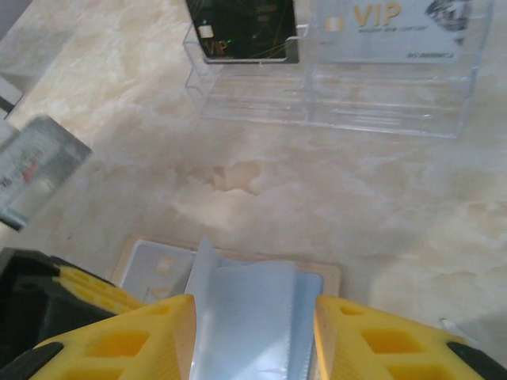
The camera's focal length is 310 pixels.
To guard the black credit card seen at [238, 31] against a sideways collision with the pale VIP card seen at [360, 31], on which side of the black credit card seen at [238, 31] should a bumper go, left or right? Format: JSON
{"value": "right"}
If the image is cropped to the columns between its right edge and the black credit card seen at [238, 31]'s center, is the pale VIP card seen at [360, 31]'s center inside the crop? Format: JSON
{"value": "yes"}
